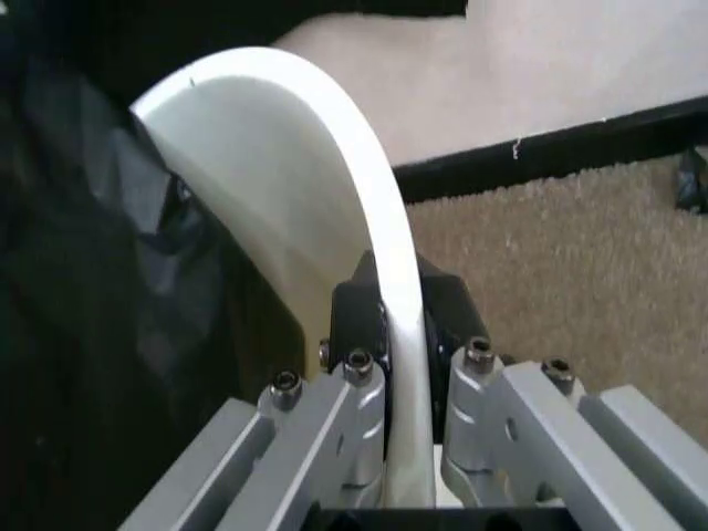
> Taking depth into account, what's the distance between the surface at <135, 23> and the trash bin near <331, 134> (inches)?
8.1 inches
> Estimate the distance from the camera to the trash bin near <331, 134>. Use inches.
5.1 inches
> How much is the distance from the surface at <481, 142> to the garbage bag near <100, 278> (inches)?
13.5 inches
